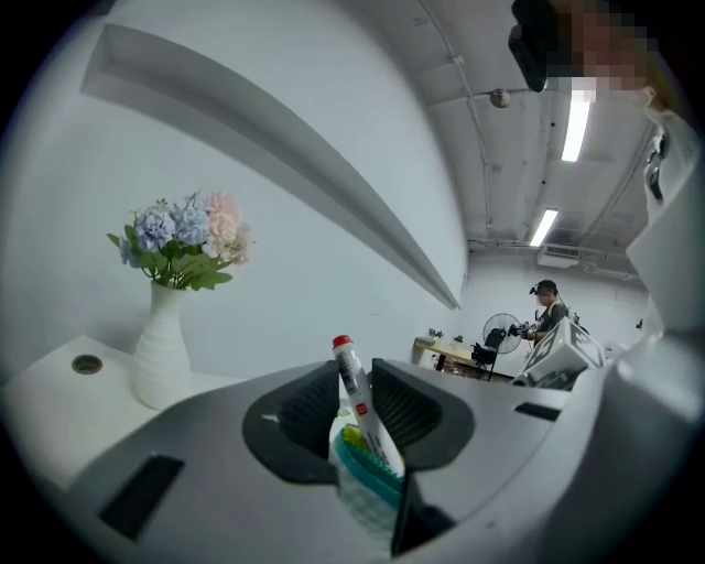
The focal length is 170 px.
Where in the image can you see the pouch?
(370,478)

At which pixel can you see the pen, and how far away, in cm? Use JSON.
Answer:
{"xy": [355, 386], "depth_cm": 10.3}

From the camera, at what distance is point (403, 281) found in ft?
4.29

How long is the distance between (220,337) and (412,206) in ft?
3.69

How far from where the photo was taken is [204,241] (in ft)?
0.48

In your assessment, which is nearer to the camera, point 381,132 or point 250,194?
point 250,194

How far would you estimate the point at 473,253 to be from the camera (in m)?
4.08

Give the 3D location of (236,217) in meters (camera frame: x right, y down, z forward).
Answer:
(-0.158, -0.088, 0.188)

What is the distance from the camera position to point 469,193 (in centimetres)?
226.9

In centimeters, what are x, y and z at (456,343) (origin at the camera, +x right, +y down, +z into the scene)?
(128.0, 75.2, 182.0)

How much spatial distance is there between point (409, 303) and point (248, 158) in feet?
4.79

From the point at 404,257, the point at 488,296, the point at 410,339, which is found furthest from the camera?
the point at 488,296

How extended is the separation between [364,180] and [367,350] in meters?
0.95

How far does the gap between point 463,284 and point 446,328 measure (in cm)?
116.7

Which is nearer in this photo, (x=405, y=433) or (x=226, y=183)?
(x=405, y=433)

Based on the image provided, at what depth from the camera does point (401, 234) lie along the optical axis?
96.7 centimetres

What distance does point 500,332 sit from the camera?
3.16m

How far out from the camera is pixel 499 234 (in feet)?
10.03

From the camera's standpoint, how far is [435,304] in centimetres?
224.5
